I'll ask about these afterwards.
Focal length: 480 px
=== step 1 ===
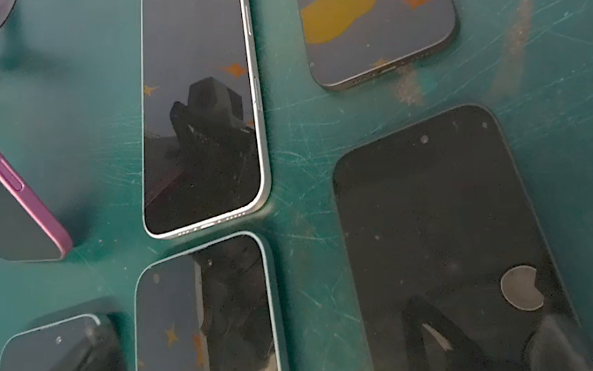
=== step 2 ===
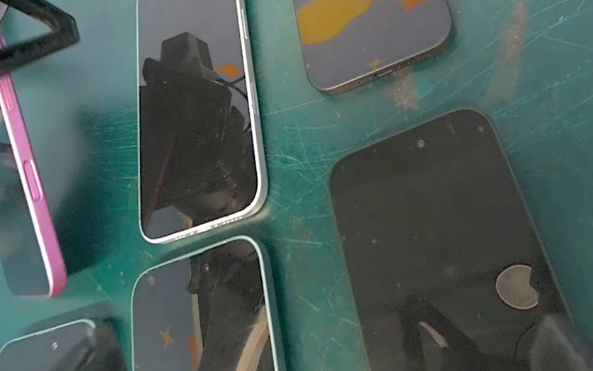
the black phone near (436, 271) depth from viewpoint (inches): 7.0
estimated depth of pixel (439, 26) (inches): 7.7
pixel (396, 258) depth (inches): 7.3
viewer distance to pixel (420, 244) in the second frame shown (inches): 7.2
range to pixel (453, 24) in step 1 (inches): 7.5
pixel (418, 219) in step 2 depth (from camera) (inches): 7.2
